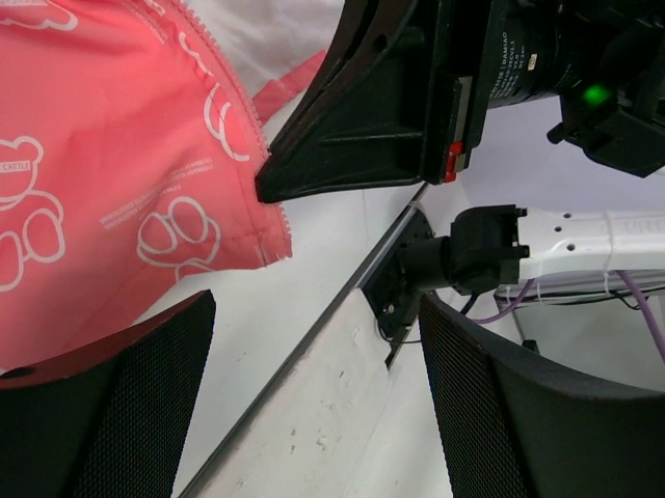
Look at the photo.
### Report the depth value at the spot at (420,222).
Close to 22.5 in.

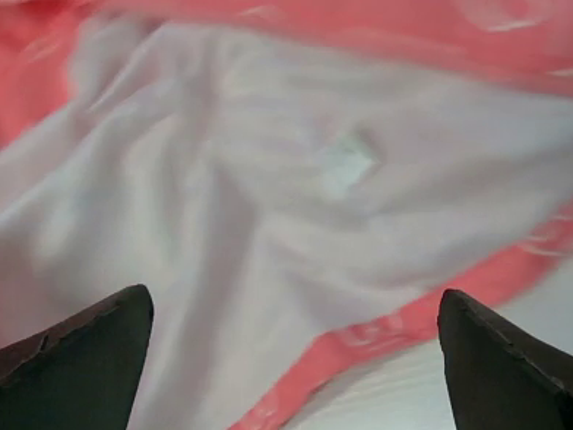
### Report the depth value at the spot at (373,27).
Close to 11.7 in.

